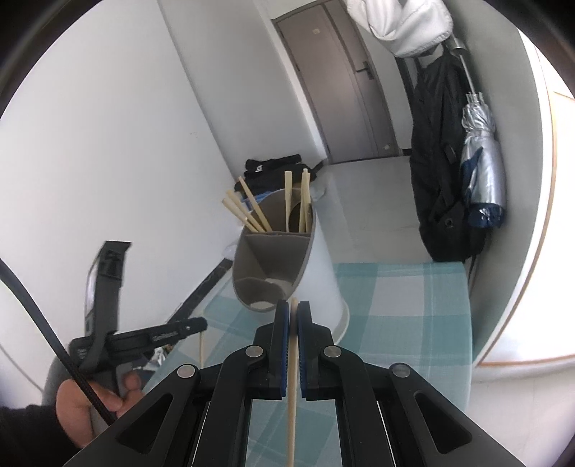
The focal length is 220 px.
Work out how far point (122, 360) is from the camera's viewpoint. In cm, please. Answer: 11.1
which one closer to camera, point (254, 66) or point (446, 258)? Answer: point (446, 258)
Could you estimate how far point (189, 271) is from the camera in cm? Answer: 111.7
